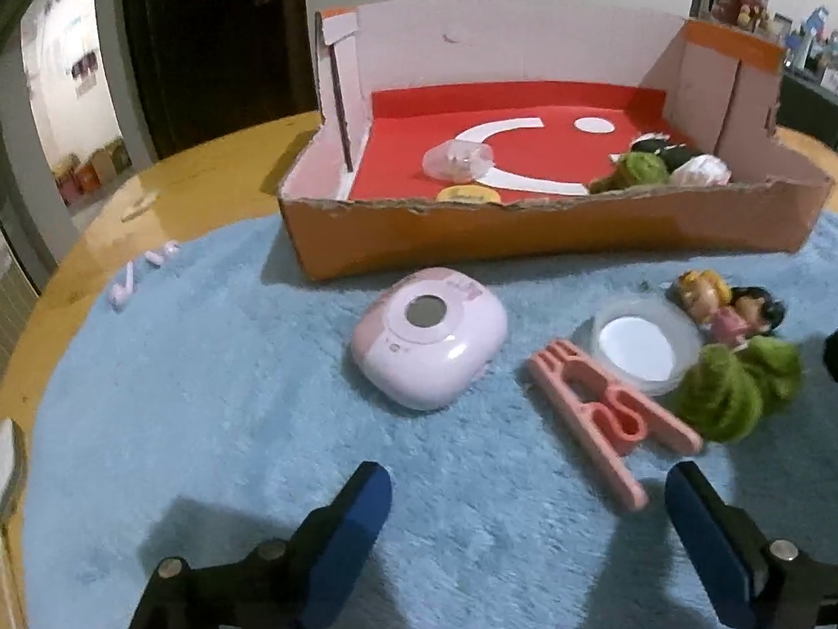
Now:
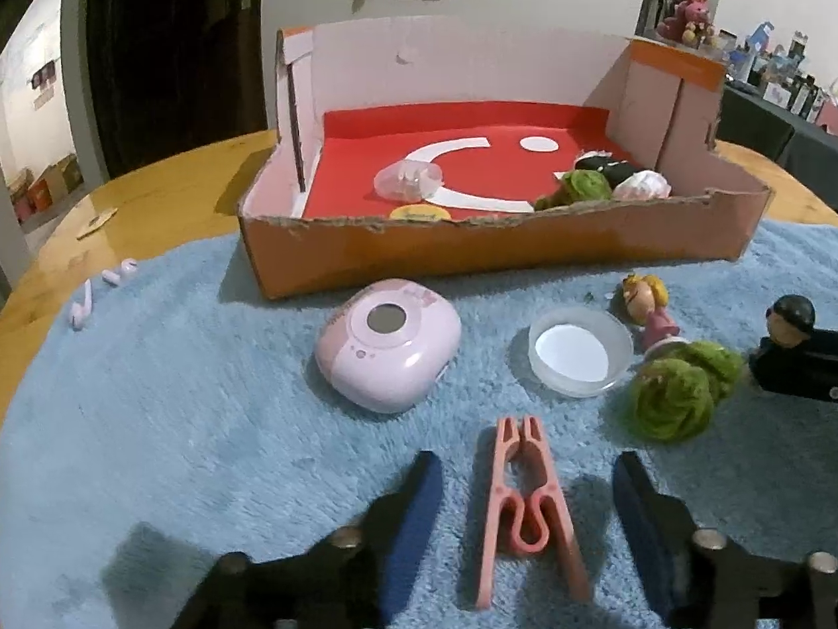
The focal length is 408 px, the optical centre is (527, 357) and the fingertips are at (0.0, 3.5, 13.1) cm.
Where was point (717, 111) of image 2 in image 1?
[776, 95]
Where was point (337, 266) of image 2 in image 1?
[380, 248]
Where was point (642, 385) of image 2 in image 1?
[703, 383]
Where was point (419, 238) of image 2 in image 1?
[465, 221]
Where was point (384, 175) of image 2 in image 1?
[433, 155]
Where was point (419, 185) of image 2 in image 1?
[470, 165]
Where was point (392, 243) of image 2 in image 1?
[437, 226]
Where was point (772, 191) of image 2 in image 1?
[834, 182]
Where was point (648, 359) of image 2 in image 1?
[710, 356]
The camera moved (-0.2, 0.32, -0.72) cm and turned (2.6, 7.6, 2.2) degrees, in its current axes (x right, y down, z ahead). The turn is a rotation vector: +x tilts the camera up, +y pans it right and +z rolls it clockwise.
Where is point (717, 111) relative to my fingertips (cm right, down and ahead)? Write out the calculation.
Same point in image 1: (776, 95)
Lens distortion: too large to triangulate
Depth ≈ 22.0 cm
Right of the camera ≈ 13.0 cm
Down from the camera ≈ -16.9 cm
Offset = (right, down, depth) - fingertips = (13.0, -16.9, 22.0) - (0.0, 3.5, 13.1) = (13.0, -20.4, 8.9) cm
Between the fingers? no
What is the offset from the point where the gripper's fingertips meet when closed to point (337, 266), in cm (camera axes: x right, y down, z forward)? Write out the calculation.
Same point in image 1: (380, 248)
Lens distortion: too large to triangulate
Depth ≈ 14.9 cm
Right of the camera ≈ -7.6 cm
Down from the camera ≈ -3.6 cm
Offset = (right, down, depth) - fingertips = (-7.6, -3.6, 14.9) - (0.0, 3.5, 13.1) = (-7.6, -7.1, 1.8) cm
Between the fingers? no
